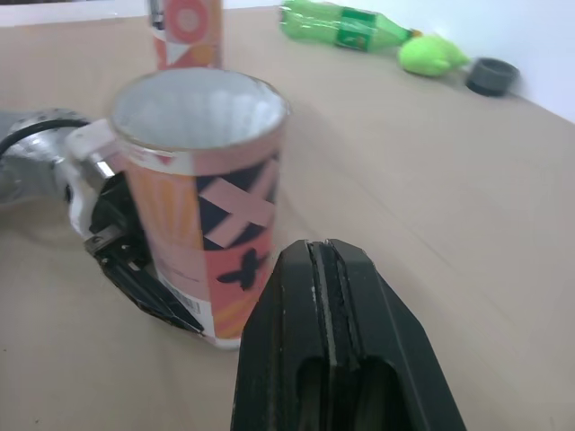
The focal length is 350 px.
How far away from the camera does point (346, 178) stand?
0.35 metres

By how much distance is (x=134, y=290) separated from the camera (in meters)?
0.21

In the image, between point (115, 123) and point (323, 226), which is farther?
point (323, 226)

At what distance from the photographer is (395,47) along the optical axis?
1.972 ft

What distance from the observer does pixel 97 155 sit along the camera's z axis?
0.18m

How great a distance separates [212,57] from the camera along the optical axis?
342 mm

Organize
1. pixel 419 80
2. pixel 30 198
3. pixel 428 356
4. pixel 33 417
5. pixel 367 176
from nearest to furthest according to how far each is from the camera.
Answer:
pixel 428 356 → pixel 33 417 → pixel 30 198 → pixel 367 176 → pixel 419 80

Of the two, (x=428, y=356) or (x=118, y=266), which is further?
(x=118, y=266)

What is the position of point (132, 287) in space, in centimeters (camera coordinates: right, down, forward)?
(-9.2, 4.1, 20.8)

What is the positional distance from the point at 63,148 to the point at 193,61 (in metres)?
0.15

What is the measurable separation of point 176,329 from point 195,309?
42mm

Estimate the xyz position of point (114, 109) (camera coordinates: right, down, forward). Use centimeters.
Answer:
(-6.6, -4.1, 13.4)

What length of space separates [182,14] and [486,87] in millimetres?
452

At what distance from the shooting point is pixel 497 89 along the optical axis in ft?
1.74

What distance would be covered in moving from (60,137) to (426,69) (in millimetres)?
507

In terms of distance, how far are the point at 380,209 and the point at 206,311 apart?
194 millimetres

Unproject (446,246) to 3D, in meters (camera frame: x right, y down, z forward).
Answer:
(0.133, 0.024, 0.298)

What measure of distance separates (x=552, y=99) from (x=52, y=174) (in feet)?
2.06

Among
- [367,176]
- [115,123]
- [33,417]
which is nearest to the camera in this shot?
[115,123]

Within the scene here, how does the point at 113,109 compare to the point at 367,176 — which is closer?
the point at 113,109

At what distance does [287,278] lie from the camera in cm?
7.1

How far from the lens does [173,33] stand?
311 mm

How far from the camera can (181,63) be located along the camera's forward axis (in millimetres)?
330
